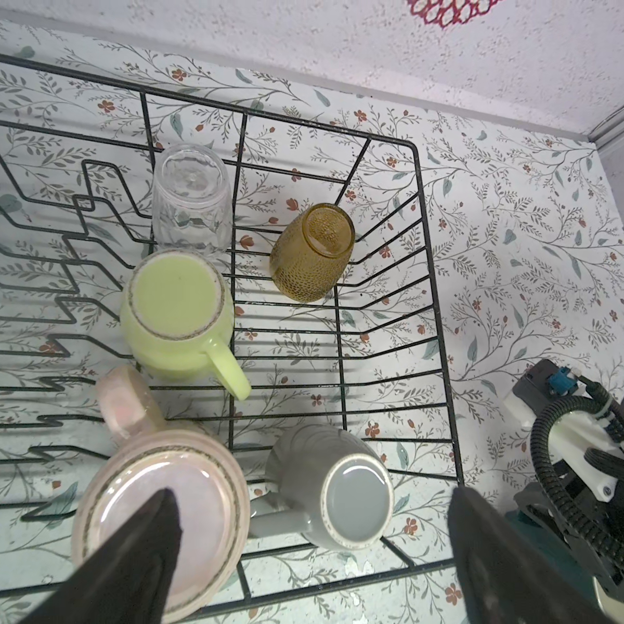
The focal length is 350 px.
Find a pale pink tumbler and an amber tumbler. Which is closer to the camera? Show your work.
Pale pink tumbler: pixel (208, 520), depth ≈ 18.2 cm
Amber tumbler: pixel (313, 251), depth ≈ 29.1 cm
Depths: 18.2 < 29.1
Answer: pale pink tumbler
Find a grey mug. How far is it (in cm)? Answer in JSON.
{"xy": [336, 486], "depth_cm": 22.2}
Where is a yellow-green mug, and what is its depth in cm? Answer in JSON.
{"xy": [178, 313], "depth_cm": 21.7}
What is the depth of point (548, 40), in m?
0.513
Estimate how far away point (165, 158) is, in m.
0.275
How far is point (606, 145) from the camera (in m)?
0.688
